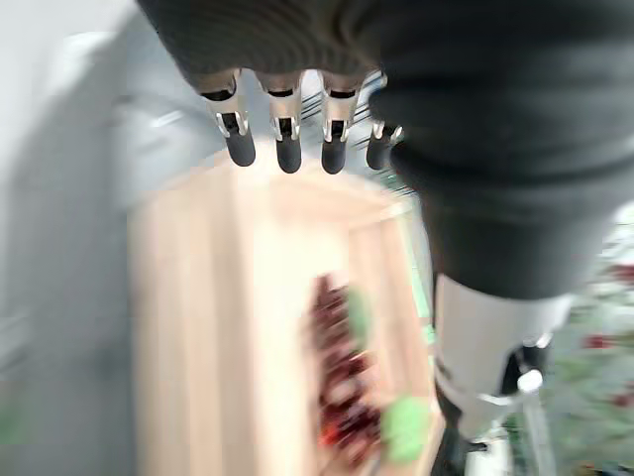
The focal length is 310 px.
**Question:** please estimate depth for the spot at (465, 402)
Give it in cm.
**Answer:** The estimated depth of the spot at (465, 402) from the camera is 9.5 centimeters.

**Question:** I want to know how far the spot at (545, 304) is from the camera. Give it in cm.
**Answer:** The spot at (545, 304) sits 6.7 centimeters from the camera.

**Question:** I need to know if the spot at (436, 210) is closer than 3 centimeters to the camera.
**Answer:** no

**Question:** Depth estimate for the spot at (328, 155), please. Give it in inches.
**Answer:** The estimated depth of the spot at (328, 155) from the camera is 7.0 inches.

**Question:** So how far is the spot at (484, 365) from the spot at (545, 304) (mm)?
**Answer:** Taking depth into account, the spot at (484, 365) and the spot at (545, 304) are 25 millimeters apart.

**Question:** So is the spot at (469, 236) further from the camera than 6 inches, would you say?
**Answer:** no

